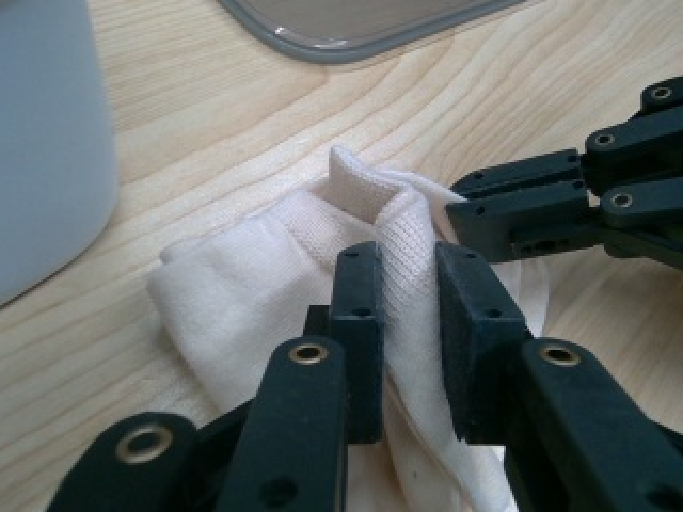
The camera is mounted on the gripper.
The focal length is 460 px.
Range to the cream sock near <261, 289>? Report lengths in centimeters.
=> 10.1 cm
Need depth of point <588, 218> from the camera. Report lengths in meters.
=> 0.125 m
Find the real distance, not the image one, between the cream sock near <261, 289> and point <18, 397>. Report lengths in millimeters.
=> 63 mm
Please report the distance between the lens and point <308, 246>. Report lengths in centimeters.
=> 11.1 cm
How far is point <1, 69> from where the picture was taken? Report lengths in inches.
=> 2.8 in
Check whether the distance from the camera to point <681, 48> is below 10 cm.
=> No
